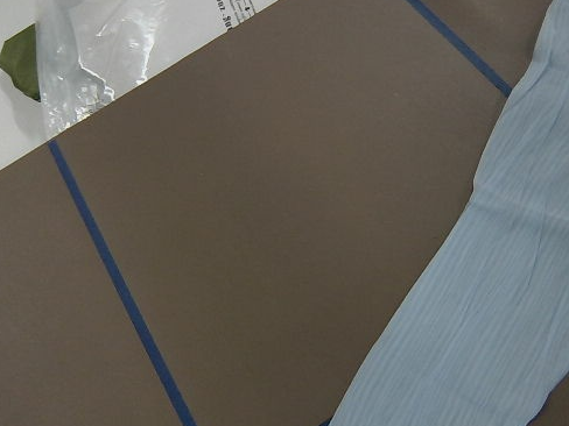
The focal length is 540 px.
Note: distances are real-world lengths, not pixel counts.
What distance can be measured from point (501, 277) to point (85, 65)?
56.6 centimetres

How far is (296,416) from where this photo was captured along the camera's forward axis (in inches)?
16.91

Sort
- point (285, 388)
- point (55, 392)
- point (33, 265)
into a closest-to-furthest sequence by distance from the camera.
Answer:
point (285, 388) < point (55, 392) < point (33, 265)

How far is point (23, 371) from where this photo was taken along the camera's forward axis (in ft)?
1.589

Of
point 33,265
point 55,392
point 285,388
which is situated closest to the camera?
point 285,388

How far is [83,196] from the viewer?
55.0cm

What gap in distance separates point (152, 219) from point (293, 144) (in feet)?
0.507

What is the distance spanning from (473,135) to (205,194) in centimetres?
25.8

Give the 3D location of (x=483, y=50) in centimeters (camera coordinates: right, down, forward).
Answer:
(19.5, -16.0, 53.6)

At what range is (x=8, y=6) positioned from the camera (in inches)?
32.76

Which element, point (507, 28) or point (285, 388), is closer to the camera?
point (285, 388)

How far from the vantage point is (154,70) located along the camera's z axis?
0.722 meters

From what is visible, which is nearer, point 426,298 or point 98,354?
point 426,298

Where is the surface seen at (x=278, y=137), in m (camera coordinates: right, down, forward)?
(-0.006, -0.074, 0.537)

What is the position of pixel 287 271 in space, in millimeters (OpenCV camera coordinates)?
(3, 52, 480)

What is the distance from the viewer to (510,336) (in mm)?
425

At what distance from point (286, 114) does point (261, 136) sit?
3.4 cm

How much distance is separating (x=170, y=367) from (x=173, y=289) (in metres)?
0.070

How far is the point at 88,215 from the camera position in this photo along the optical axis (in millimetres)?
539

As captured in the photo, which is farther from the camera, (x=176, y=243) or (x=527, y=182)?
(x=176, y=243)

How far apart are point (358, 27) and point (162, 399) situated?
16.29 inches

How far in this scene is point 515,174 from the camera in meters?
0.478

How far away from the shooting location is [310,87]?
1.820ft
